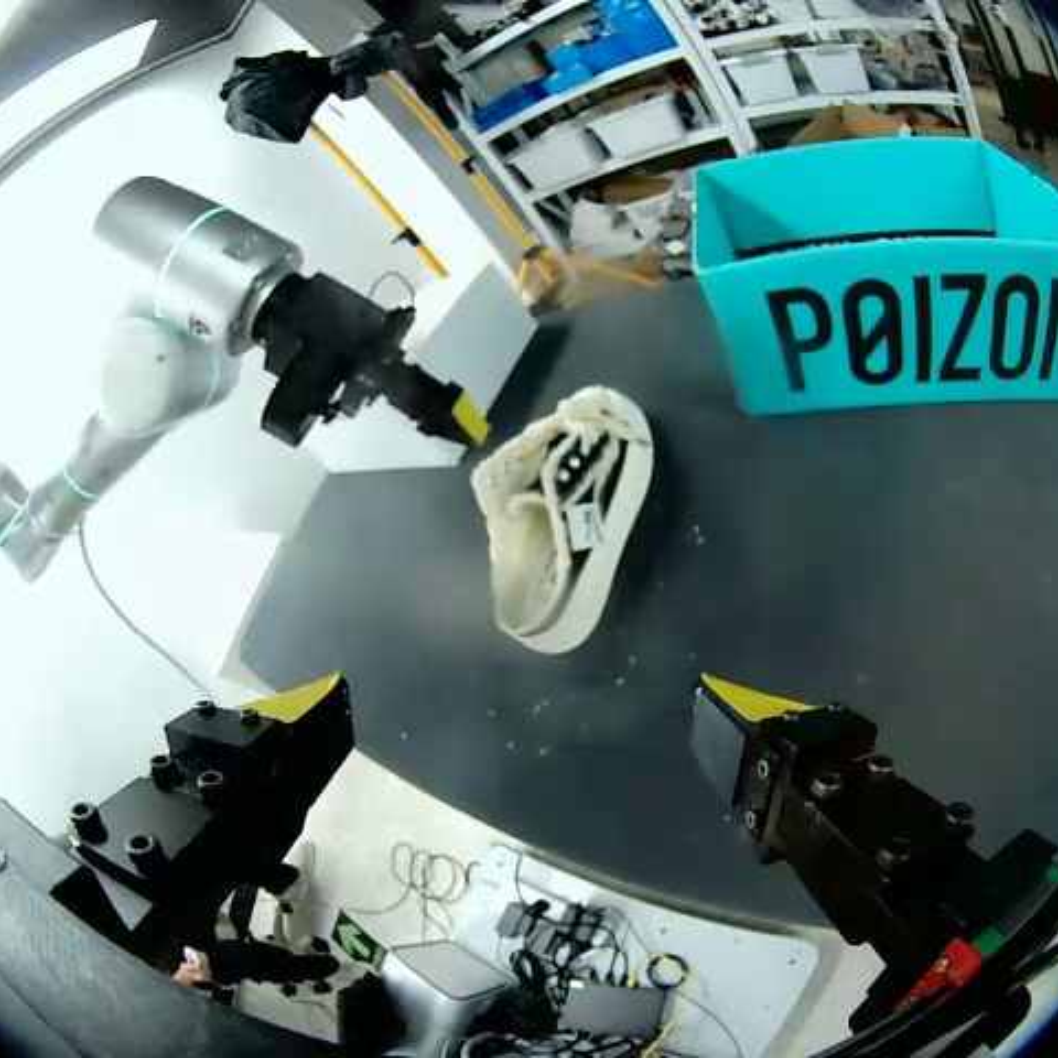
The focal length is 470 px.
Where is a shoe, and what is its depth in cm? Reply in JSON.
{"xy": [563, 516], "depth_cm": 35.0}
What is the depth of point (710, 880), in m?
0.207
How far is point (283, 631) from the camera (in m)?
0.646
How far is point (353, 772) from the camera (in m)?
1.413
